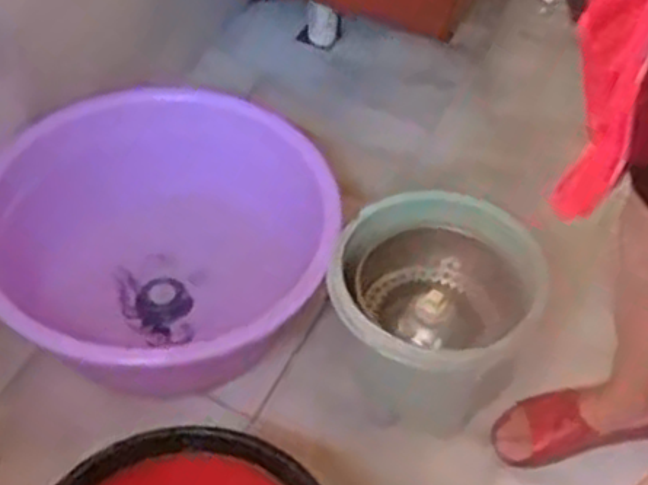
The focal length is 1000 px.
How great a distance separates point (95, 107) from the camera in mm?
1353

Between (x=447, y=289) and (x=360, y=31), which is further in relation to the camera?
(x=360, y=31)

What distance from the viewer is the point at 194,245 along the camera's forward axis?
136.6 centimetres

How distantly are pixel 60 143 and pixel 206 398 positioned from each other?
15.06 inches

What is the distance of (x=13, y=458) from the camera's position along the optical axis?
1204 mm

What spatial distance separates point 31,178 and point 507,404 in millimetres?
668

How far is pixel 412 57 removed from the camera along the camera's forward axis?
1.82m

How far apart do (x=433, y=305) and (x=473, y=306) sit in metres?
0.05

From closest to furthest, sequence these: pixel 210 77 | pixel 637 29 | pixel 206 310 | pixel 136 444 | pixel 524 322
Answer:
pixel 637 29 < pixel 136 444 < pixel 524 322 < pixel 206 310 < pixel 210 77

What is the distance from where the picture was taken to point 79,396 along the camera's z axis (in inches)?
49.90

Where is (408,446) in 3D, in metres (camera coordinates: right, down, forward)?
(0.104, 0.251, 1.241)

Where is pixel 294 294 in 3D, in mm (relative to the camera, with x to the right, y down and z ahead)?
(-34, 61, 1168)

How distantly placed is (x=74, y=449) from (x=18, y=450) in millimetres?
66

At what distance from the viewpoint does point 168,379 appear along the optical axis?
129.3 cm

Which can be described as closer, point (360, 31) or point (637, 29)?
point (637, 29)

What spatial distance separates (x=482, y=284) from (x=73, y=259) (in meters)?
0.52

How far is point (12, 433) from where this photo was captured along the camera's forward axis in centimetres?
121.8

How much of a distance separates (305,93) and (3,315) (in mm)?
731

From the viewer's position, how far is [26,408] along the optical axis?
124.1 centimetres

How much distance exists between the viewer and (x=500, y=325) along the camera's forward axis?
115.9 centimetres

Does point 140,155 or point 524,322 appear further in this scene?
point 140,155

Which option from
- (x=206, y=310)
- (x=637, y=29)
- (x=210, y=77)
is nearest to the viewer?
(x=637, y=29)

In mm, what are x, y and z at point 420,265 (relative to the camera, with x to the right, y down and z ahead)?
(119, 29, 1236)
